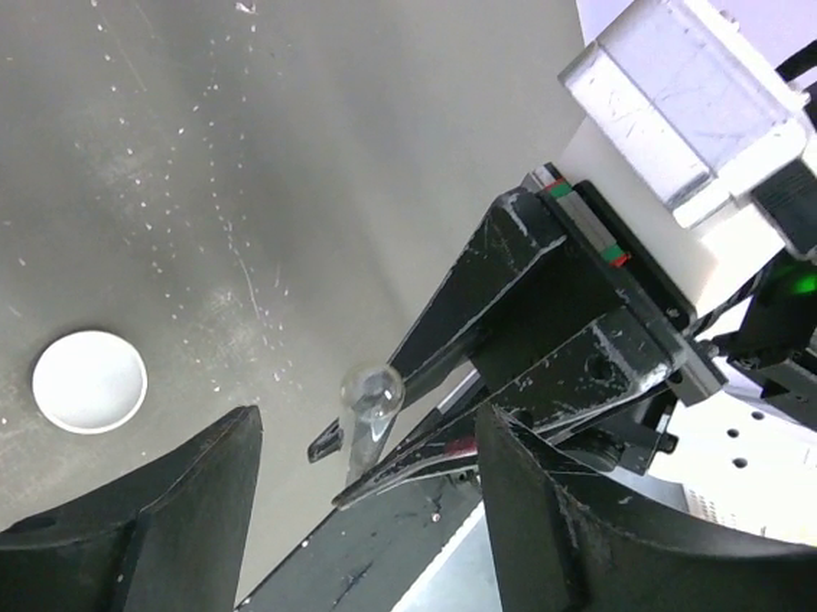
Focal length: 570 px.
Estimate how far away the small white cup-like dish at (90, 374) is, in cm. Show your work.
Actual span ≈ 5.3 cm
Edge pixels: (89, 331), (89, 433)
Span in pixels = 433 - 331 = 102 px
Distance = focal length × actual span / span in pixels = 570 × 5.3 / 102 = 29.6 cm
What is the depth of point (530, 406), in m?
0.168
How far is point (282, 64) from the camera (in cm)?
33.8
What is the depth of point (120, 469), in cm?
31.4
